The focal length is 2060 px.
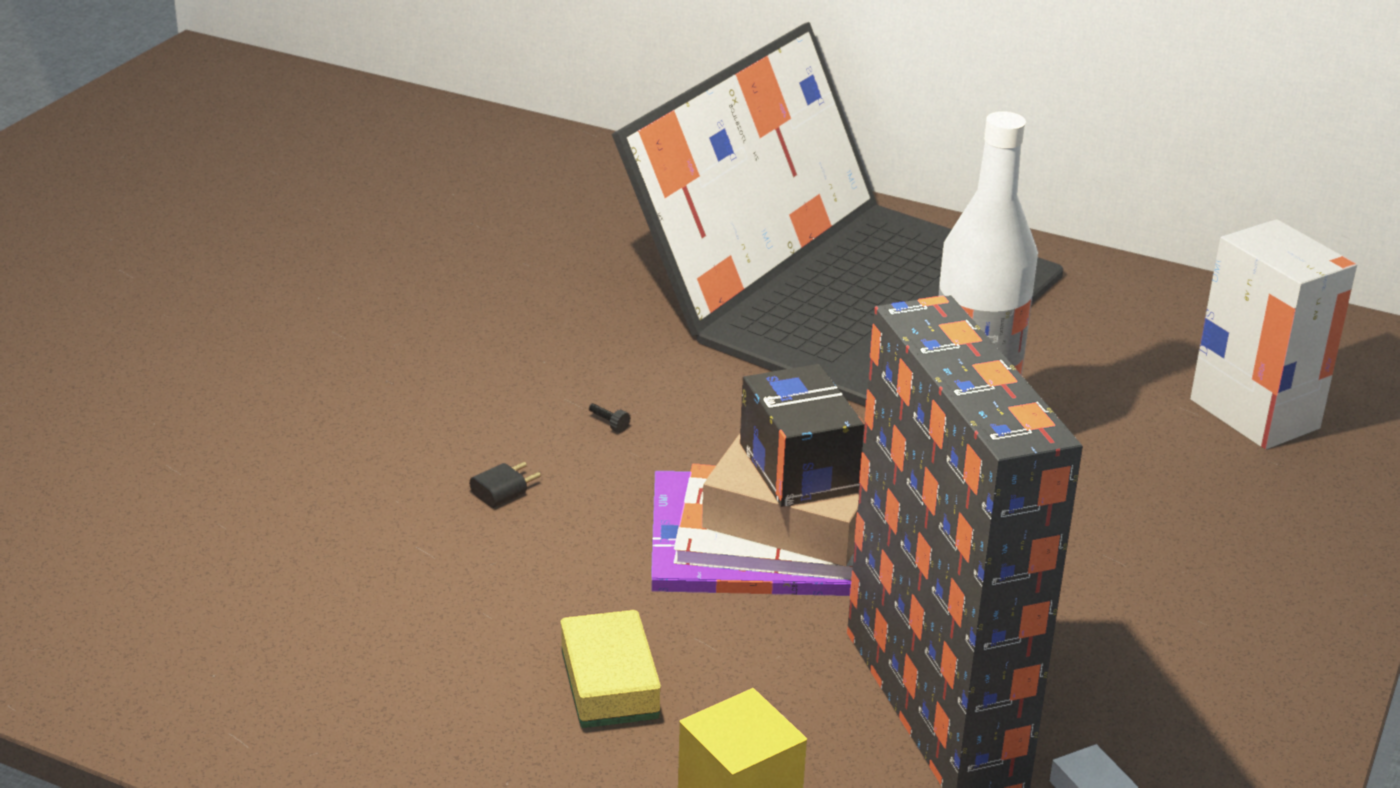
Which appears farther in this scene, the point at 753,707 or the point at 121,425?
the point at 121,425

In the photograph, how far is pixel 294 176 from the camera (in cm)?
215.8

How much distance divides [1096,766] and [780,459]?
0.325 m

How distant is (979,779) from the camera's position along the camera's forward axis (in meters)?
1.390

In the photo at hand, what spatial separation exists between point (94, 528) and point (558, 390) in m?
0.417

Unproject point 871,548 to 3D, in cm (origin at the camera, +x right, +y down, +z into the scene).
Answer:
(12.2, 11.0, 147.1)

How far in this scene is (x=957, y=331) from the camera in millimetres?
1369

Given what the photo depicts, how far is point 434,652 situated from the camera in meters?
1.517

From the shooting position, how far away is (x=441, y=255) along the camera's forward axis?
2.023 meters

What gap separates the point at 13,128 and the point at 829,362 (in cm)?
97.7

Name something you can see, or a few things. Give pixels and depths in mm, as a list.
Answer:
- laptop (778, 217): 1993 mm
- bolt (615, 418): 1758 mm

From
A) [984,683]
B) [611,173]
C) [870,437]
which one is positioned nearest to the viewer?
[984,683]

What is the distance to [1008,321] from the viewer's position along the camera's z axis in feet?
5.481

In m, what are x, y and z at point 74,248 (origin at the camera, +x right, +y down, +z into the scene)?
(-0.611, -0.142, 2.015)

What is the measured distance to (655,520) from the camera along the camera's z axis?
5.386ft

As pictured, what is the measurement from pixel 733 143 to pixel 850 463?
0.494m

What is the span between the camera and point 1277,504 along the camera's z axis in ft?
5.597

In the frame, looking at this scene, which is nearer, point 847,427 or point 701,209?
point 847,427
